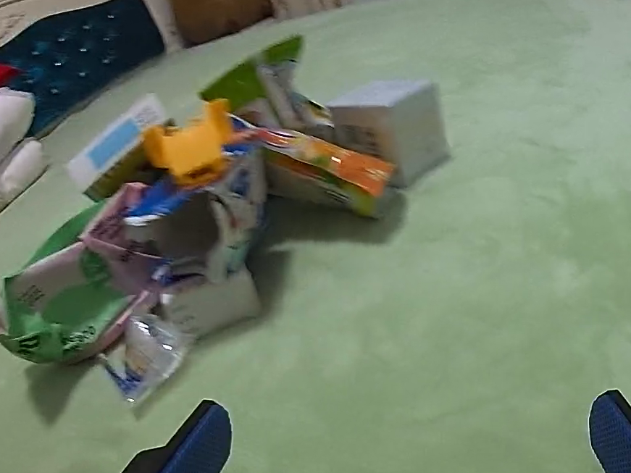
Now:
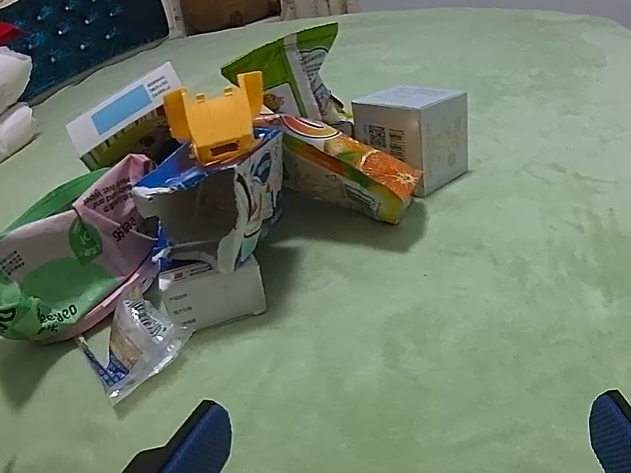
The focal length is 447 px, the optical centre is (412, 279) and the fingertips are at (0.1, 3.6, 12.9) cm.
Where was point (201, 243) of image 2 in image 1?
[194, 258]
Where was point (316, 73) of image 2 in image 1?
[290, 83]
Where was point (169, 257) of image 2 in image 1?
[169, 274]
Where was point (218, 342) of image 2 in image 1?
[221, 345]
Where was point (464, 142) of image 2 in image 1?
[441, 128]
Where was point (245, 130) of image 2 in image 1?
[216, 155]
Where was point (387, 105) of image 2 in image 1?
[357, 105]
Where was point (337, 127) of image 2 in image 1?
[312, 133]
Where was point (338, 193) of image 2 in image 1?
[318, 195]
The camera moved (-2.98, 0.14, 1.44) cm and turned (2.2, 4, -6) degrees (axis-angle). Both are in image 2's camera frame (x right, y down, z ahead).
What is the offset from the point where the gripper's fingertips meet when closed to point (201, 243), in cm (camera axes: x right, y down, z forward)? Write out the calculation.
Match in image 1: (194, 258)
Lens distortion: too large to triangulate
Depth by eye ≈ 19.0 cm
Right of the camera ≈ -9.8 cm
Down from the camera ≈ -1.7 cm
Offset = (right, down, depth) − fingertips = (-9.8, -1.7, 19.0) − (0.1, 3.6, 12.9) = (-9.9, -5.3, 6.1) cm
Between the fingers? no
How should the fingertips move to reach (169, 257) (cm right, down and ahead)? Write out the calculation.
Match in image 1: (169, 274)
Lens distortion: too large to triangulate
Depth by eye ≈ 20.2 cm
Right of the camera ≈ -12.3 cm
Down from the camera ≈ -1.1 cm
Offset = (right, down, depth) − fingertips = (-12.3, -1.1, 20.2) − (0.1, 3.6, 12.9) = (-12.4, -4.7, 7.3) cm
Between the fingers? no
